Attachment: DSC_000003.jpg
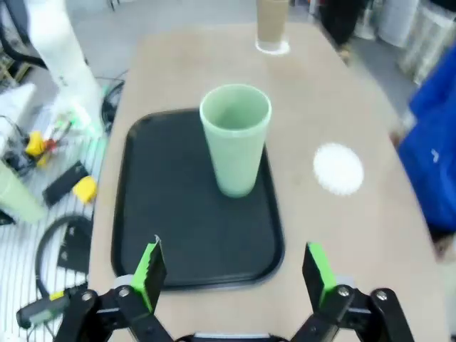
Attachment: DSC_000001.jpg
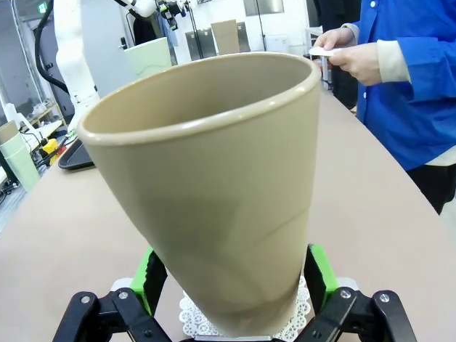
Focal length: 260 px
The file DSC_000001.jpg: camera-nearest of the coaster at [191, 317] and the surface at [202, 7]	coaster at [191, 317]
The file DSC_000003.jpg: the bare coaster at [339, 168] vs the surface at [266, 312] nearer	surface at [266, 312]
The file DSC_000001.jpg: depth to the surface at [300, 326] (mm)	152
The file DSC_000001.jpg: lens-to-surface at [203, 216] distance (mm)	68
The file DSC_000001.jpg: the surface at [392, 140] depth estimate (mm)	466
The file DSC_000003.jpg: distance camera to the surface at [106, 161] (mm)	464
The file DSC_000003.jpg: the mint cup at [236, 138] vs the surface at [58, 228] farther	surface at [58, 228]
